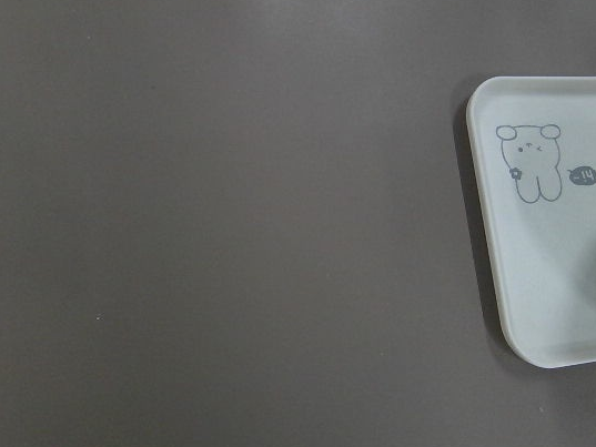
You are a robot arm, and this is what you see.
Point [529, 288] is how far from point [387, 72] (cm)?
It's about 19.5 cm.

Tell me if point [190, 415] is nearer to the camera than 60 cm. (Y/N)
Y

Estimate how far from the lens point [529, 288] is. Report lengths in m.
Somewhere near 0.391 m.

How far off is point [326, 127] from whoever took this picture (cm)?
Point [326, 127] sits about 37.4 cm away.

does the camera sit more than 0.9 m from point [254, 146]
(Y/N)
N

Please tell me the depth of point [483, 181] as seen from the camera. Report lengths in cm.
Approximately 39.2 cm.

